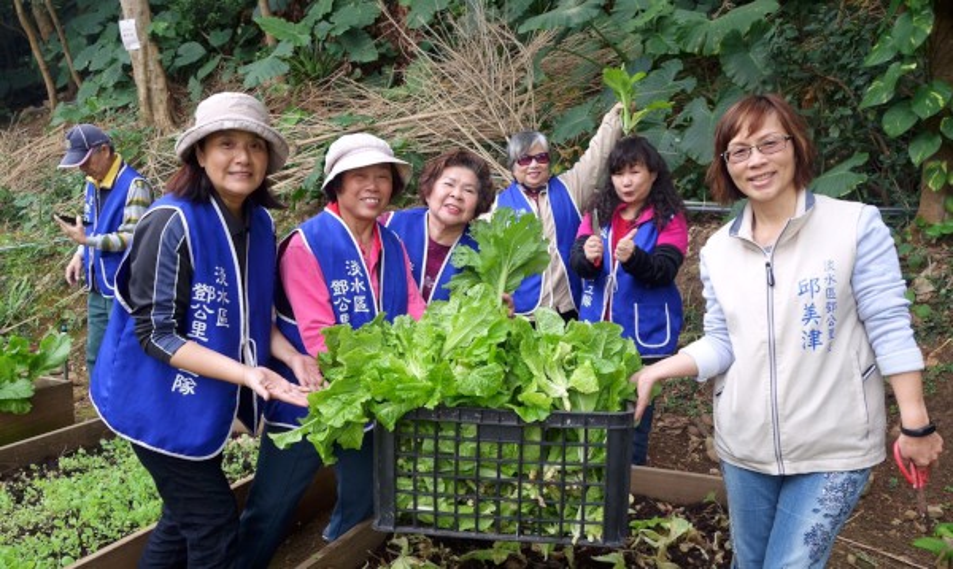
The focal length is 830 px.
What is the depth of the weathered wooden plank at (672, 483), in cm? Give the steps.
Edge pixels: (630, 481), (725, 493)
Actual size ≈ 35.4 cm
Size in the image = √((725 - 630)² + (493 - 481)²) = 96 px
Distance = focal length × actual size / size in the image = 830 × 35.4 / 96 = 306.1 cm
